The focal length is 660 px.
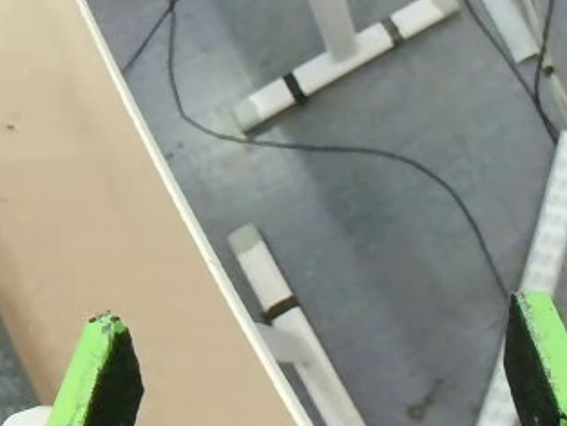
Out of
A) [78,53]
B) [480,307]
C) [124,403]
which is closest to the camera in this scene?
[124,403]

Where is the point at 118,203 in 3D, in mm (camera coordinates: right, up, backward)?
(-90, 4, -353)

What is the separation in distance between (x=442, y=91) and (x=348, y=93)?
187mm

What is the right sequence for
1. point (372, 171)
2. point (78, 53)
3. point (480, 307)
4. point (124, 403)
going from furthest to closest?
point (372, 171) → point (480, 307) → point (78, 53) → point (124, 403)

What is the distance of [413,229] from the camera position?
1208mm

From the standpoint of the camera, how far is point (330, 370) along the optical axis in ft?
3.799

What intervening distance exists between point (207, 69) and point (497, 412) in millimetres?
897

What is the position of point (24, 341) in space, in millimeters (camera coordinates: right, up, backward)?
(-146, -73, -349)

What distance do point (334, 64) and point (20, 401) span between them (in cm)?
107.0

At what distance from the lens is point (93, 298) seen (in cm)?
34.5

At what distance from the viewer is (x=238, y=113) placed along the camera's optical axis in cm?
132.9

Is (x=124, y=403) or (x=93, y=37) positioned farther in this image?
(x=93, y=37)

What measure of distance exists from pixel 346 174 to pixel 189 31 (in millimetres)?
491

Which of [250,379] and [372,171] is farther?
[372,171]

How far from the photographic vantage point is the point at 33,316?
0.352 meters

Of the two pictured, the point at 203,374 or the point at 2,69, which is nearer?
the point at 203,374

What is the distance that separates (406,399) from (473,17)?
2.503ft

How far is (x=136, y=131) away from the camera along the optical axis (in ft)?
1.182

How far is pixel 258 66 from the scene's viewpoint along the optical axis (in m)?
1.359

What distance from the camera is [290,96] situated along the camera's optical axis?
1299 mm

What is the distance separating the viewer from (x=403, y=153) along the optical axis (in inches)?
48.99

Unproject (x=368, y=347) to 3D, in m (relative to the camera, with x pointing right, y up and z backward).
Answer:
(0.152, -0.244, -1.179)
